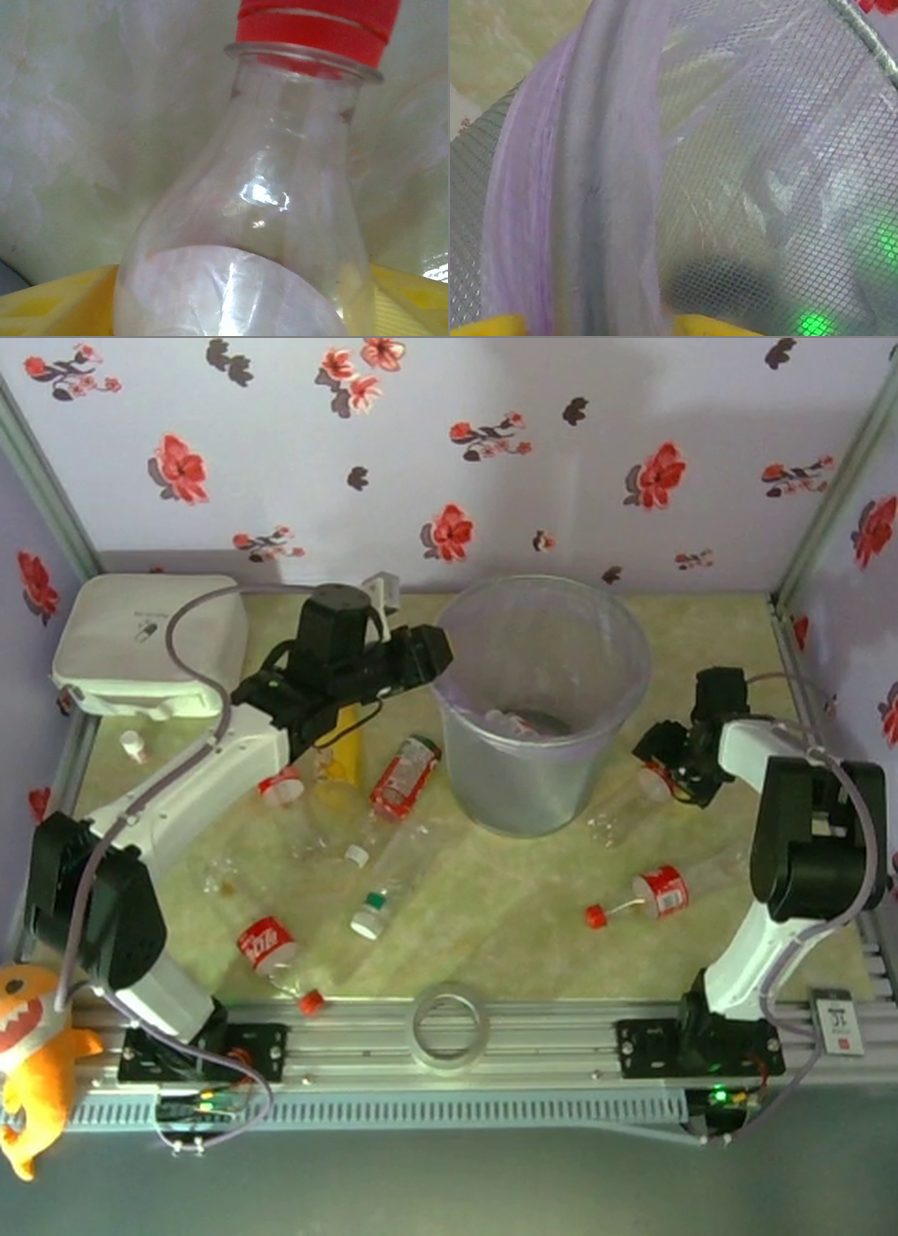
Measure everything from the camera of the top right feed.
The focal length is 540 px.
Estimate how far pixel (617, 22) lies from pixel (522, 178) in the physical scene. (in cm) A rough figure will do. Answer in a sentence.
I'd say 4 cm.
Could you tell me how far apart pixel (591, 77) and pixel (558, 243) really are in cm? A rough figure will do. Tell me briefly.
Around 3 cm.
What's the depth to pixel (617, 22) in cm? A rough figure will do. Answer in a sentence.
It's about 10 cm away.
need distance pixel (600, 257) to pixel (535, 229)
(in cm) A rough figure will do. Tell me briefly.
About 2 cm.
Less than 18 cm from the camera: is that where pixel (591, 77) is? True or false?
True.
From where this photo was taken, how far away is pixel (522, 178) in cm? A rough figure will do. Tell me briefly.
Depth: 10 cm.
